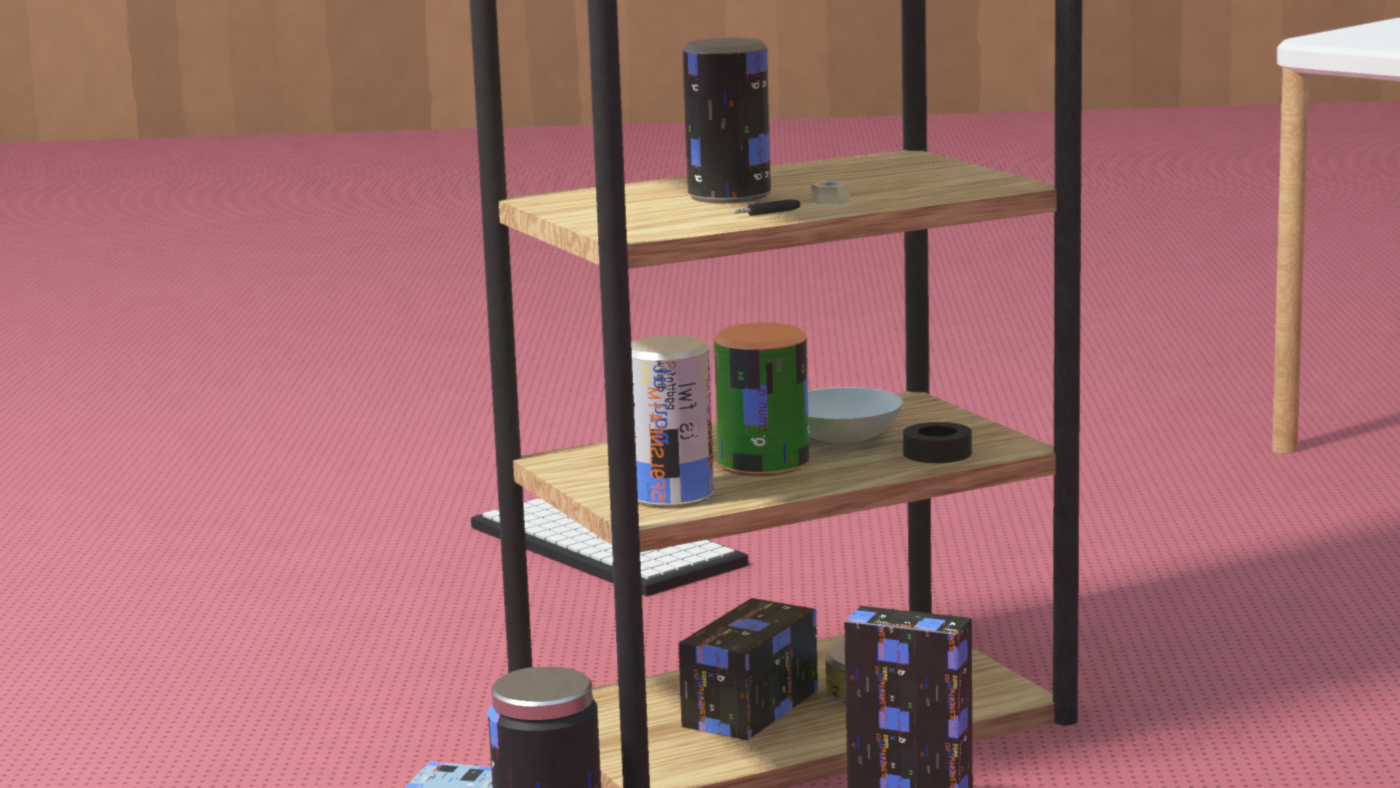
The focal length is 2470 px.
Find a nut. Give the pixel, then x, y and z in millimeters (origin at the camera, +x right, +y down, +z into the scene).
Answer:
(830, 192), at (101, -156, 1911)

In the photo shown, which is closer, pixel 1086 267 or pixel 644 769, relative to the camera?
pixel 644 769

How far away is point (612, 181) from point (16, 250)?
2648 millimetres

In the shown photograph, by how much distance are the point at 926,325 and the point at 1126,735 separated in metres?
0.403

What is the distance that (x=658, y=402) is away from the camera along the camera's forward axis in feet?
6.127

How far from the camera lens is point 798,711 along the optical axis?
80.95 inches

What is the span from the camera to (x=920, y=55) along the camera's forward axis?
2.118m

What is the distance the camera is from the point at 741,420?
76.86 inches

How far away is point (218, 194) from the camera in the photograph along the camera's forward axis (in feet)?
15.178

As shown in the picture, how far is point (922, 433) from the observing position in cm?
201.7

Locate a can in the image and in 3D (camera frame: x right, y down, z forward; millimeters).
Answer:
(761, 399), at (48, 4, 1944)

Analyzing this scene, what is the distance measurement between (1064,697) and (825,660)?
20.2 centimetres

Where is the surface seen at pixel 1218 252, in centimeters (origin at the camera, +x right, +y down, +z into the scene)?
(80.3, -21.9, 383.0)

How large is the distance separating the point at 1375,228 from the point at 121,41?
270.6 centimetres

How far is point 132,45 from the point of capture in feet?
17.310

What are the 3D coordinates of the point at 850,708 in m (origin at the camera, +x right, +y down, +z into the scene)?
(0.113, 0.236, 1.859)

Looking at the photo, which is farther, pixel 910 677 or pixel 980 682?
pixel 980 682

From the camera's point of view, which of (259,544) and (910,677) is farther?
(259,544)

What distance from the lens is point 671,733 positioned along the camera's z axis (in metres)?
2.020
